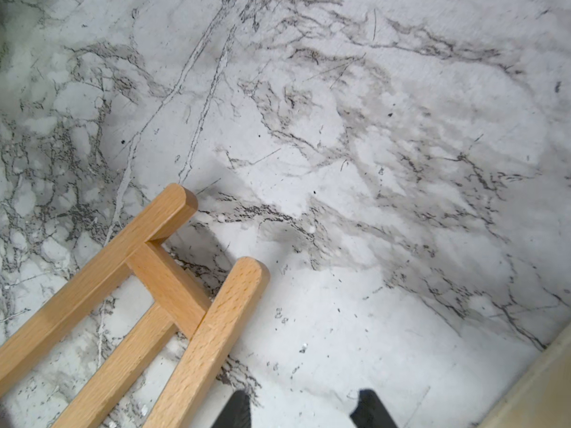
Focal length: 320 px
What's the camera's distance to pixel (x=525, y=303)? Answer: around 0.161 metres
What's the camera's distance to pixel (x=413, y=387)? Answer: around 0.163 metres
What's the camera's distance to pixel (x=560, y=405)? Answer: around 0.142 metres
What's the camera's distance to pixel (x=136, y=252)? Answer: around 0.203 metres
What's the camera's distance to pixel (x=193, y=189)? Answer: around 0.246 metres
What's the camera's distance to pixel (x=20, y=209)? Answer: around 0.289 metres
